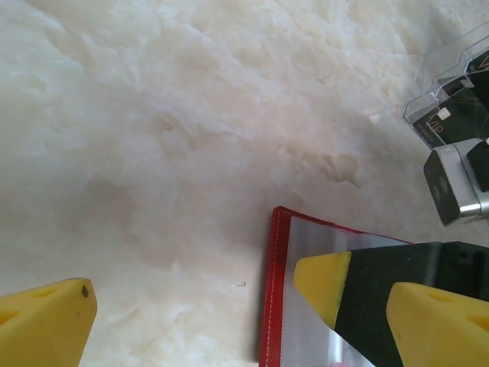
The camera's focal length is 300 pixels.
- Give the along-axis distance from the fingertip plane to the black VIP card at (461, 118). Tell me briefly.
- 22.0 centimetres forward.
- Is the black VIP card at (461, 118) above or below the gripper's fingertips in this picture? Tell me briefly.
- The black VIP card at (461, 118) appears above the gripper's fingertips in the picture.
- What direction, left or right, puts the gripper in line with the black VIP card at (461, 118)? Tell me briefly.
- Pretty sure it's right.
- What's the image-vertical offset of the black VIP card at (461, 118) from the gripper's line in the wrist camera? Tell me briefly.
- About 0.4 centimetres up.
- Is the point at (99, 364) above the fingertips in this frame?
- No.
